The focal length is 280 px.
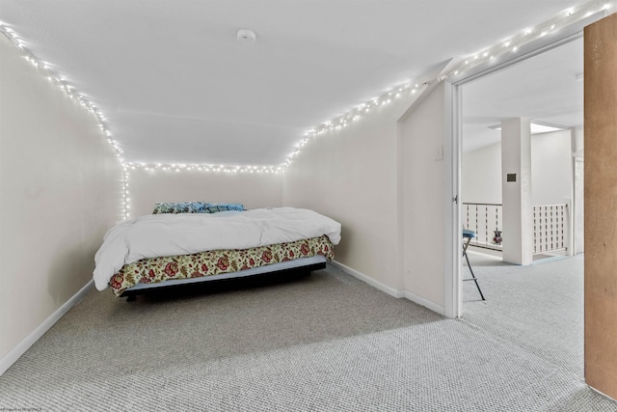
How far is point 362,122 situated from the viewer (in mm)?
3090

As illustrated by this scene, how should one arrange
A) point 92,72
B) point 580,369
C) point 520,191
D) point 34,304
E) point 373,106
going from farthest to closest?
point 520,191, point 373,106, point 92,72, point 34,304, point 580,369

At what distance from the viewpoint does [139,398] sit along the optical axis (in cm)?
131

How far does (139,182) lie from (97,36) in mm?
3544

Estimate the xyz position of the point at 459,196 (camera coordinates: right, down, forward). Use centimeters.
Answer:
(114, -7, 212)

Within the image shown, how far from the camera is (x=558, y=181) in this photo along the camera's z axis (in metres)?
4.55

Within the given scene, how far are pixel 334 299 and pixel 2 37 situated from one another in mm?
2878

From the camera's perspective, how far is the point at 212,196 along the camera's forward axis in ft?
17.1

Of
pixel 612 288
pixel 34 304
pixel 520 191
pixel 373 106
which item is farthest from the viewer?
pixel 520 191

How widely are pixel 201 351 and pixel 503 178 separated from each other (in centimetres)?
419

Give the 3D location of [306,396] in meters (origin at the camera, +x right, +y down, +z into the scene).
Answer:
(-0.01, 0.90, 1.32)

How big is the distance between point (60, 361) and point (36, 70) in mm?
1938

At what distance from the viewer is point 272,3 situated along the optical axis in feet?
4.67

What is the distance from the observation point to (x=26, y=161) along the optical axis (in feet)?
5.88

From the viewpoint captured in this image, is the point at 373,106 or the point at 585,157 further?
the point at 373,106

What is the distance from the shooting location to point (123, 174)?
462 centimetres

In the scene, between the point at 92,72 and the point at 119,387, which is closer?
the point at 119,387

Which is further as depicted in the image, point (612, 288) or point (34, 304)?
point (34, 304)

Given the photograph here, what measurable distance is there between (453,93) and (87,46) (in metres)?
2.56

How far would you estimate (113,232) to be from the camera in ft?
8.45

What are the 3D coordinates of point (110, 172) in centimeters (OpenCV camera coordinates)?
(-264, -45, 374)

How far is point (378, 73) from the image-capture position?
229 centimetres

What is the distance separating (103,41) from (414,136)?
2.38m
